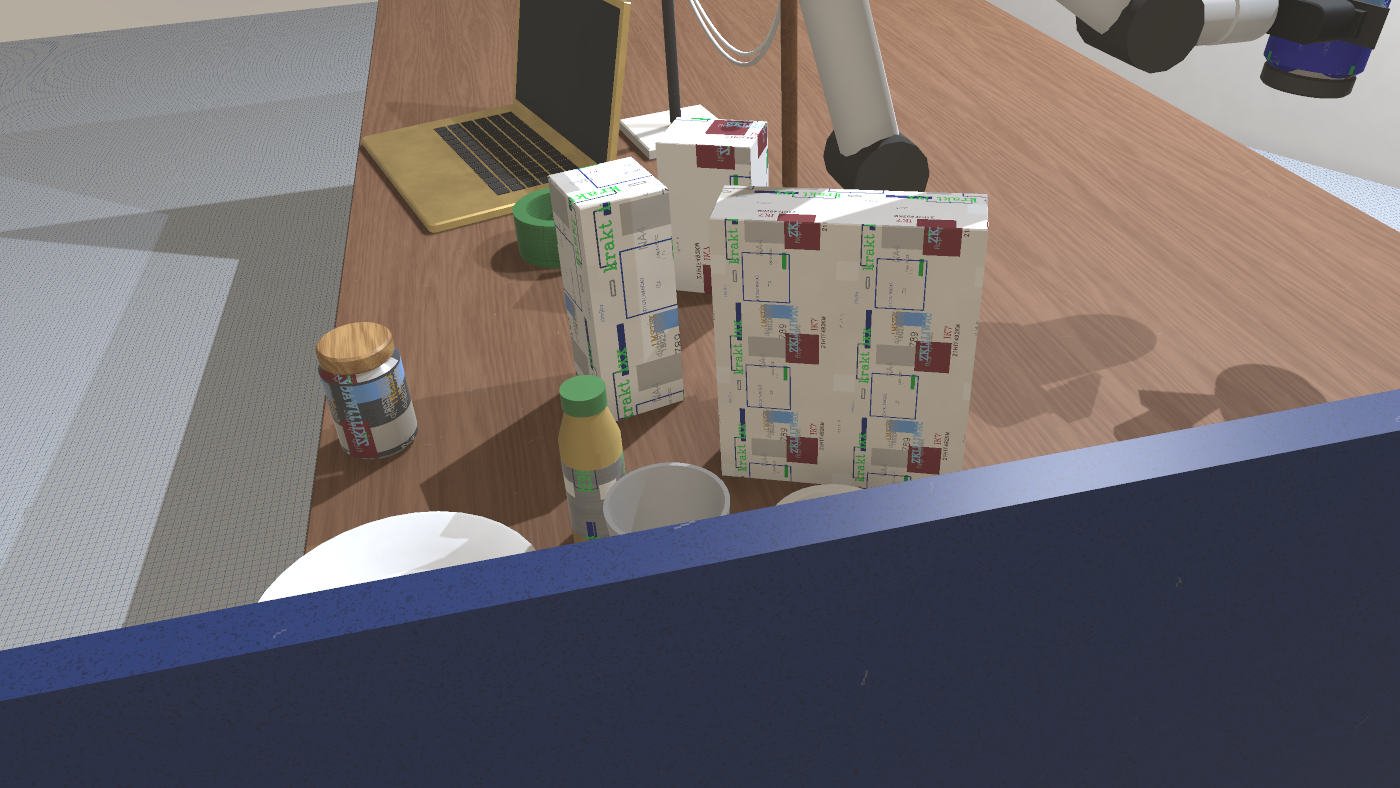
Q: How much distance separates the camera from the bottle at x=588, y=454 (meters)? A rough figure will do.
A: ~0.7 m
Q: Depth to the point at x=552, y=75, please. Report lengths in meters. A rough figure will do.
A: ~1.4 m
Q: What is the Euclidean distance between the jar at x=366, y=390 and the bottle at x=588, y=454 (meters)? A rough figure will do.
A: ~0.2 m
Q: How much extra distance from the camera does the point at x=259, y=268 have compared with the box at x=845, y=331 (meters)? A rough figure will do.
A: ~2.0 m
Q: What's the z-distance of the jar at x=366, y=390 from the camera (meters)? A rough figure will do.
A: ~0.8 m
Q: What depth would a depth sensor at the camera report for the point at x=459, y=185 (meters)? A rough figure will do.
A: ~1.3 m
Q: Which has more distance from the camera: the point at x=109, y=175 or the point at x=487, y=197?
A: the point at x=109, y=175
